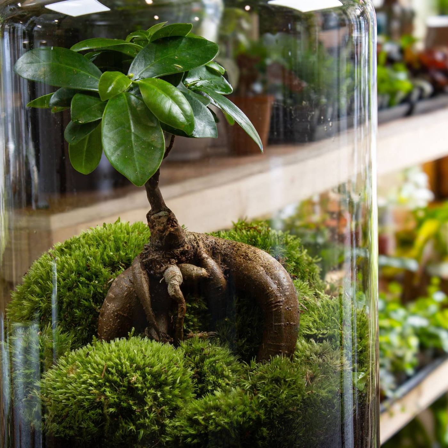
What's the z-distance of the aerial root at (144, 293) from the camera (centimetres)? Tell me briefly.
Looking through the camera, the aerial root at (144, 293) is about 40.6 centimeters away.
Distance from the leaf cluster at (134, 95) to the aerial root at (144, 293) (centimetres)? Tell me briefly.
Between the aerial root at (144, 293) and the leaf cluster at (134, 95), the distance is 10.3 centimeters.
Along the viewing direction, how far away is the leaf cluster (centimetres)? Tell me briefly.
The z-distance from the camera to the leaf cluster is 36.8 centimeters.
